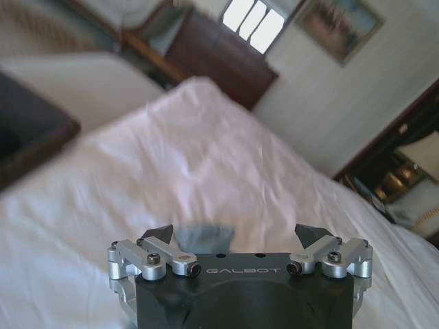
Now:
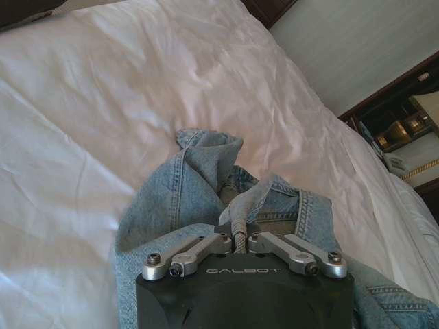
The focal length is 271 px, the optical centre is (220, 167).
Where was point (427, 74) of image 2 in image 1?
[406, 126]
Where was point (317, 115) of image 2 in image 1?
[309, 182]
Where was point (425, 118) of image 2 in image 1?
[415, 167]
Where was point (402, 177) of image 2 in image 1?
[411, 228]
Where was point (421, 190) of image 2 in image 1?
[434, 240]
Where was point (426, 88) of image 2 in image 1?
[407, 138]
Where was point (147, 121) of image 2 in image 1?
[147, 225]
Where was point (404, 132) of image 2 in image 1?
[399, 183]
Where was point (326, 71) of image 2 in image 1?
[312, 136]
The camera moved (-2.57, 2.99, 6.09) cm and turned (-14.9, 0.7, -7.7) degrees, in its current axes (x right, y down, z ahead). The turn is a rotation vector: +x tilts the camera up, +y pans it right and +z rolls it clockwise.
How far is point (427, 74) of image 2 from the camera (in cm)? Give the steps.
Same point in image 1: (406, 126)
Lens distortion: small
Corrected for the turn = (406, 126) rotated by (14.9, -0.7, 7.7) degrees = (422, 78)
Disparity in x = 422 - 427 = -5 px, too small to triangulate
Depth by eye ~ 308.2 cm
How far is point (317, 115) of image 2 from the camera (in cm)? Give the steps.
Same point in image 1: (309, 182)
Lens distortion: small
Corrected for the turn = (309, 182) rotated by (14.9, -0.7, 7.7) degrees = (308, 123)
Disparity in x = 308 - 317 = -9 px, too small to triangulate
Depth by eye ~ 134.3 cm
